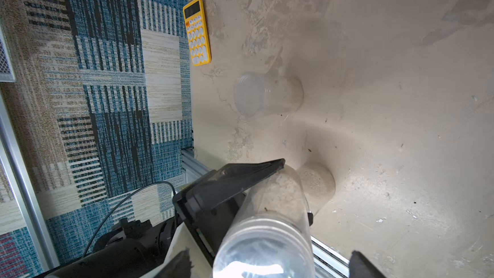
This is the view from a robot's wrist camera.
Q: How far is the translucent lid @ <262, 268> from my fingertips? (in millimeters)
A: 7 millimeters.
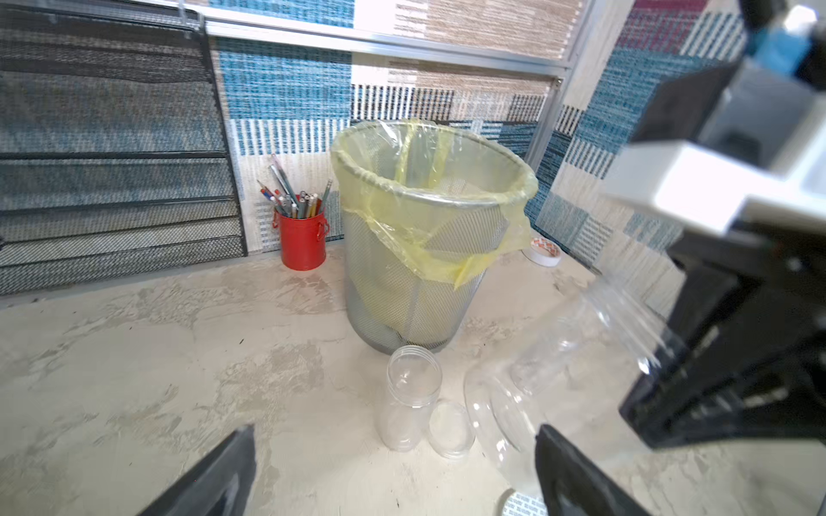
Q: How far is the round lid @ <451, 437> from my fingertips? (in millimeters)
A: 347 millimeters.
